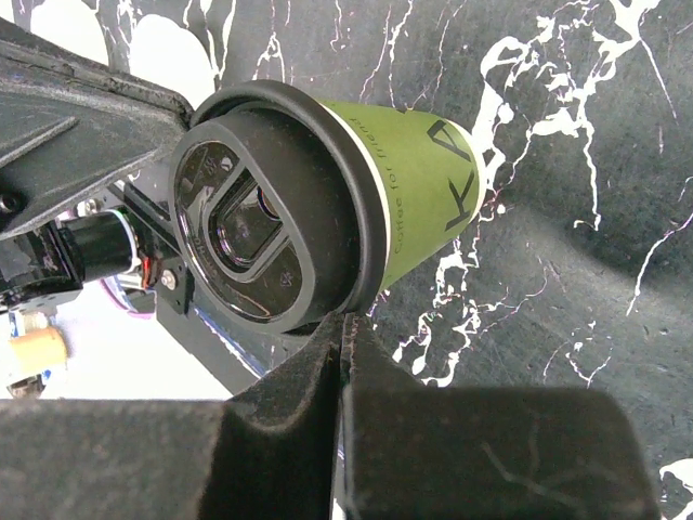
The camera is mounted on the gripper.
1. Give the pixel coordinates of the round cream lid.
I don't see a round cream lid.
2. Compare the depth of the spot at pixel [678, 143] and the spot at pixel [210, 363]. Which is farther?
The spot at pixel [210, 363] is further away.
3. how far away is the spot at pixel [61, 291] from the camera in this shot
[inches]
Looks like 16.0 in.
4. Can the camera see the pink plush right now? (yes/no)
no
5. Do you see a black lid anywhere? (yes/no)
yes
